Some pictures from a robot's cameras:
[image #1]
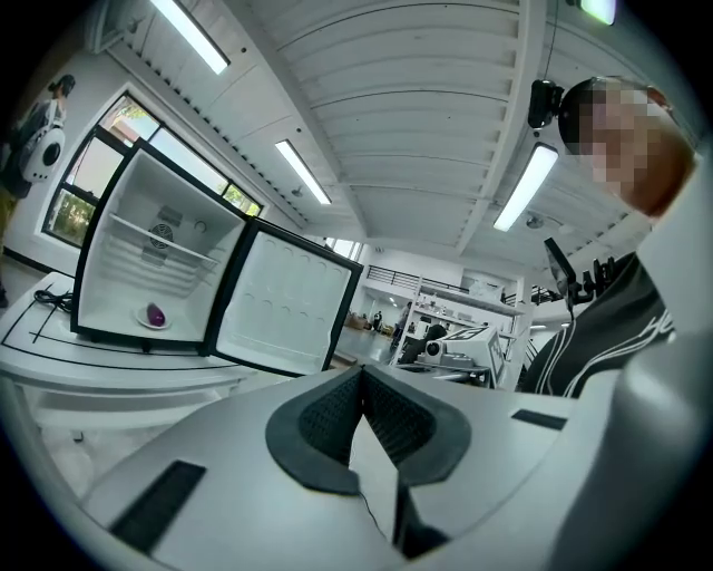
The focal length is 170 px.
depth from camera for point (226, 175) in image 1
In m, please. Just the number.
2.37

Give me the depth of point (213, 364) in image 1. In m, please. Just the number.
0.41

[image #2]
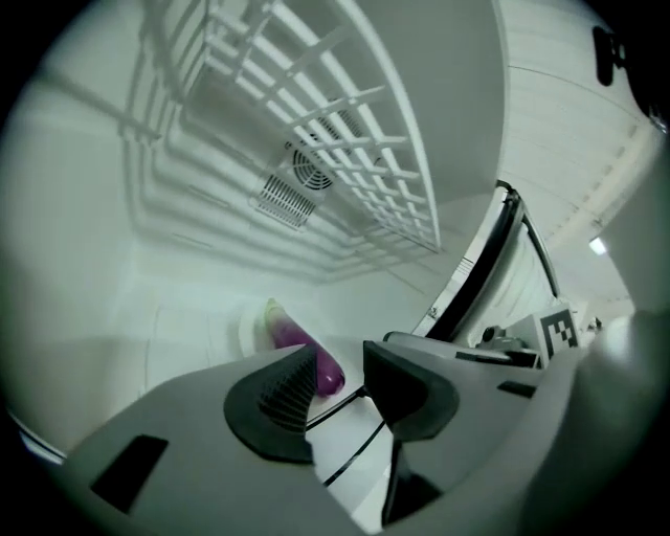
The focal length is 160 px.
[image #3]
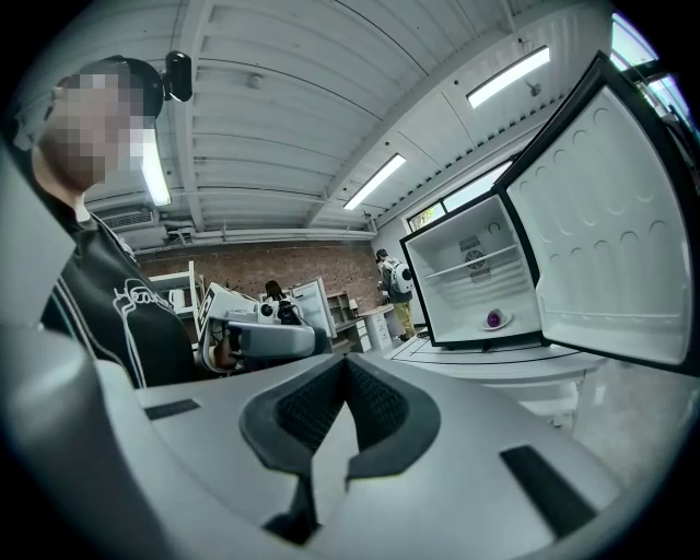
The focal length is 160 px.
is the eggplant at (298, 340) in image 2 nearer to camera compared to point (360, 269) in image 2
yes

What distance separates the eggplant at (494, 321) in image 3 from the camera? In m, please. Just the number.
0.49

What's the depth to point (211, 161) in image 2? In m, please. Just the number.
0.13

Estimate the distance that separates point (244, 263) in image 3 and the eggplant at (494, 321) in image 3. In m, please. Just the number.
3.19

